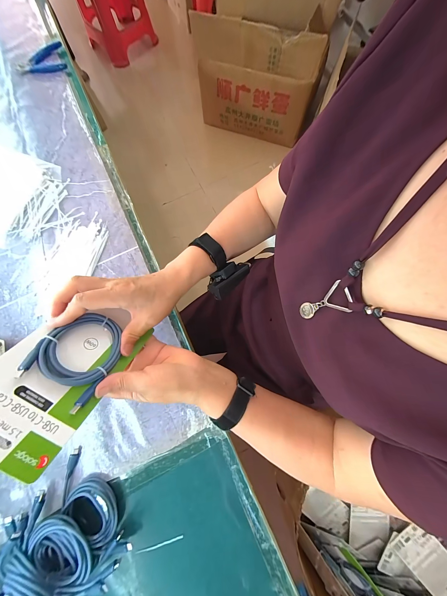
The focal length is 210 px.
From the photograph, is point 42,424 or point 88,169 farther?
point 88,169

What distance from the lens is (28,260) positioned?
0.40 meters

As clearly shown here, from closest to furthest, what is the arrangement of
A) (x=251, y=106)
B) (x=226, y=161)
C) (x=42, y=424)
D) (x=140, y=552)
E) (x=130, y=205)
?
(x=42, y=424) → (x=140, y=552) → (x=130, y=205) → (x=251, y=106) → (x=226, y=161)

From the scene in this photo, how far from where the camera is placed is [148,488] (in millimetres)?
317

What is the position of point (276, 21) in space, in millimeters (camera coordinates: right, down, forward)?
(277, -1436, 1106)

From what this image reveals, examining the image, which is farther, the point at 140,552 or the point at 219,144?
the point at 219,144

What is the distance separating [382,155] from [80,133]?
577 millimetres

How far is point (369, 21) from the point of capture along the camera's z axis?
1402mm

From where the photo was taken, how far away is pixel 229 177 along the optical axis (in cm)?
132.0

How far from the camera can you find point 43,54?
49.9 cm

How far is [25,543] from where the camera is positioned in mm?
272

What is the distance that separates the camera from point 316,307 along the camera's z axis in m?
0.23

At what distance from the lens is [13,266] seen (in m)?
0.39

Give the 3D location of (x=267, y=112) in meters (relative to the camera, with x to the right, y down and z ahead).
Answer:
(0.237, -1.004, 1.154)

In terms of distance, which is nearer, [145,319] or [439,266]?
[439,266]

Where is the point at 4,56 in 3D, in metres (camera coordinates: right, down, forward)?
(-0.521, -0.576, 0.507)

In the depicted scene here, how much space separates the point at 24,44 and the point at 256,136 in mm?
1080

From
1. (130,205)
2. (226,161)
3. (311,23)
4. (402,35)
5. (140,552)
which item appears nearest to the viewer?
(402,35)

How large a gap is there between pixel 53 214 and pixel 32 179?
0.09 meters

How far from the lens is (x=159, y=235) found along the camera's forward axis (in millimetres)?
1159

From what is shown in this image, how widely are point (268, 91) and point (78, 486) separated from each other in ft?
5.18

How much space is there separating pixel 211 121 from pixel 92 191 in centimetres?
133.1

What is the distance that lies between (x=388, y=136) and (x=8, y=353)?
0.38 metres
